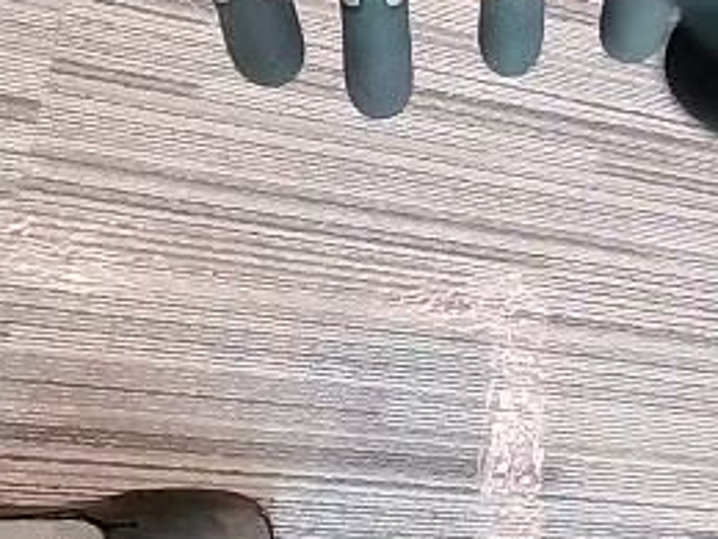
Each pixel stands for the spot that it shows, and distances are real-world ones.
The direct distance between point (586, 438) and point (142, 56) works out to 0.41 metres.
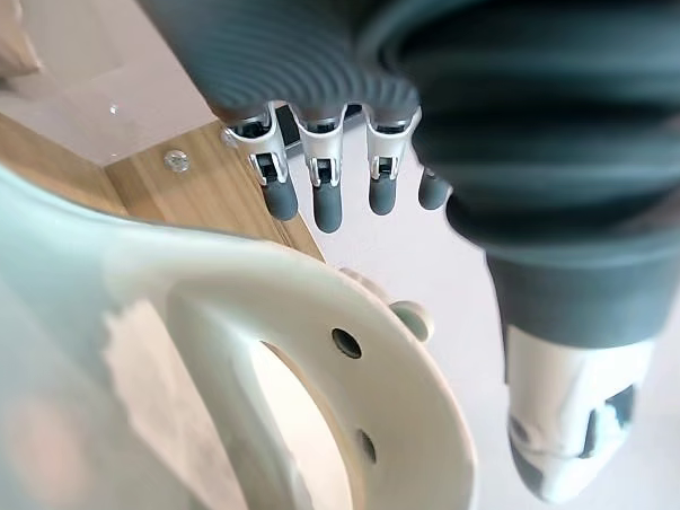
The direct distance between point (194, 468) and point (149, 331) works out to 0.03 metres.
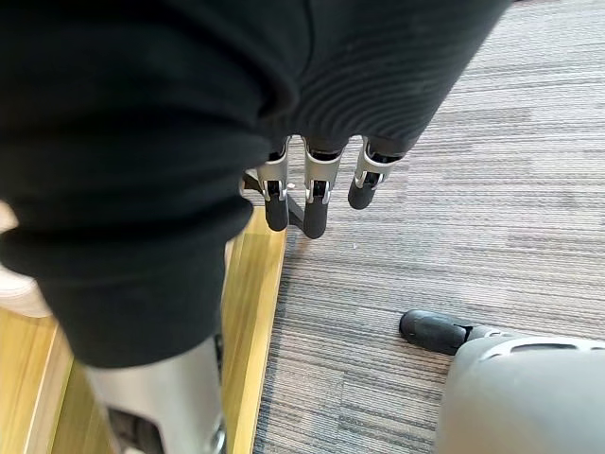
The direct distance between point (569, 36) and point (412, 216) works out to 0.48 metres.
